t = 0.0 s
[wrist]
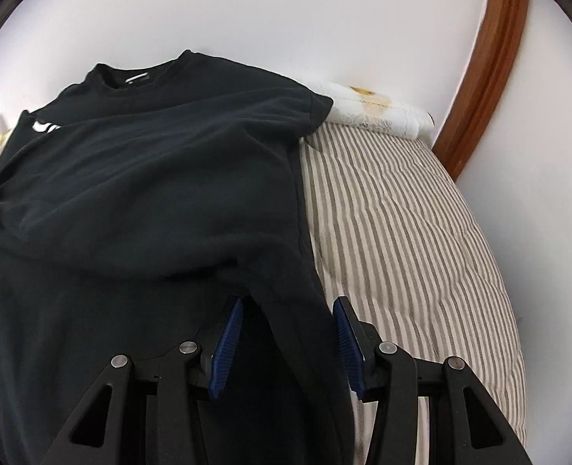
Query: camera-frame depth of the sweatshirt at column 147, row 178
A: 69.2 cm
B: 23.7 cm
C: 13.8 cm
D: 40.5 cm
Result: C
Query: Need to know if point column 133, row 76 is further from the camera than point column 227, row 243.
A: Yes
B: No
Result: A
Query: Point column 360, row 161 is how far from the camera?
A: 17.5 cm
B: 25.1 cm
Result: B
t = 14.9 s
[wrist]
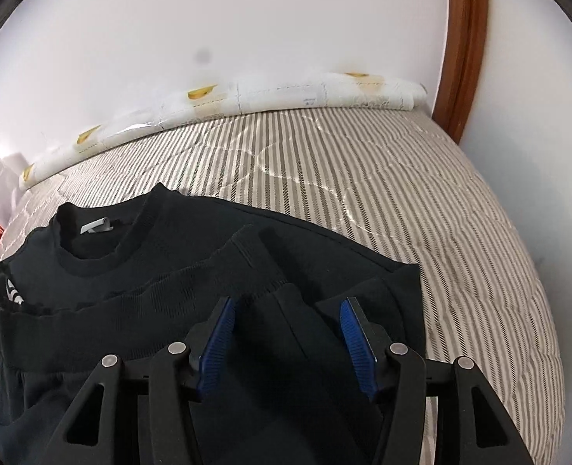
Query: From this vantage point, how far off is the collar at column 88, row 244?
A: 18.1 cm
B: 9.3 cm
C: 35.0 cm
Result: A
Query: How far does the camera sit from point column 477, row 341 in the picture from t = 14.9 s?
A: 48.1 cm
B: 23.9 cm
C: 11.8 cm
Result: C
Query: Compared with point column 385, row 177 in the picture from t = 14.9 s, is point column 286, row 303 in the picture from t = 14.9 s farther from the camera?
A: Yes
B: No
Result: B
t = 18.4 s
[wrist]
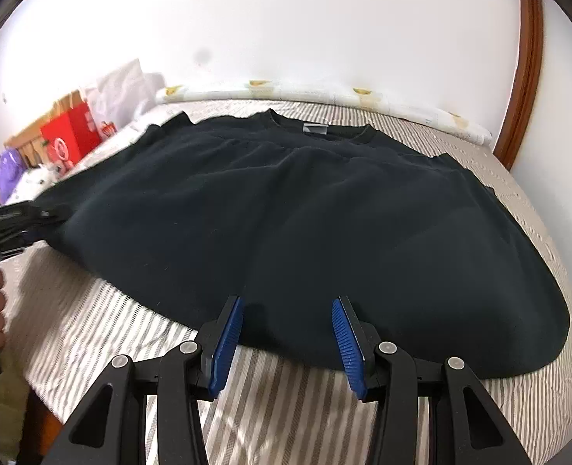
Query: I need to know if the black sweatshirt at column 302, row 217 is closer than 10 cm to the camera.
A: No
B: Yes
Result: A
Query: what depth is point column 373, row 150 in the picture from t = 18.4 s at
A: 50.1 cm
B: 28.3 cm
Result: B
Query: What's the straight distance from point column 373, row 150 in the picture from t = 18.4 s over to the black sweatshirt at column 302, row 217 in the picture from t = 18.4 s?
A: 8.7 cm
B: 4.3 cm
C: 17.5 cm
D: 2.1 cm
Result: C
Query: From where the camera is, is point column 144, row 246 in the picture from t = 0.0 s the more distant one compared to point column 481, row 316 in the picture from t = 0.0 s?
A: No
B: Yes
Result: A
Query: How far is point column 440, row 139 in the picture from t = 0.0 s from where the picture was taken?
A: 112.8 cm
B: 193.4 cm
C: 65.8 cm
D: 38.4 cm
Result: D
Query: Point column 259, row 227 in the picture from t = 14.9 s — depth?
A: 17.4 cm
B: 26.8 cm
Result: A
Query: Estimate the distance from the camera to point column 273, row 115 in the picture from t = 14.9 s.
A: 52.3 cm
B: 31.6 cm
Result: B
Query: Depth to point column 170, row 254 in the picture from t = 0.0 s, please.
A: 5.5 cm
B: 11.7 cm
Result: B
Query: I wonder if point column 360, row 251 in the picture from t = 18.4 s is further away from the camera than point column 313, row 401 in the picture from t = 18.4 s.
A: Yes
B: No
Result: A
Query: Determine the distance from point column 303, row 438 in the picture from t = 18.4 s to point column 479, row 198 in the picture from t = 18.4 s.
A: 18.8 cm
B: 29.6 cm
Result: B
